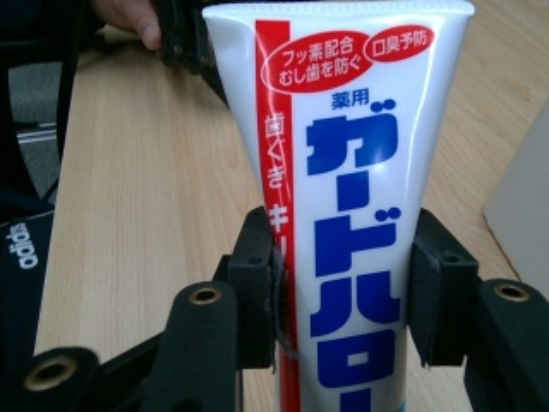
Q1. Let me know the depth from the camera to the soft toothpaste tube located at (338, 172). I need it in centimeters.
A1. It's about 7.4 centimeters away.

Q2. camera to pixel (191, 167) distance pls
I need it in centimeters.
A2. About 29.3 centimeters.

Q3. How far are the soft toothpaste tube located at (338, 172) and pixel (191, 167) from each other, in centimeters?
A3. It's about 23.3 centimeters.

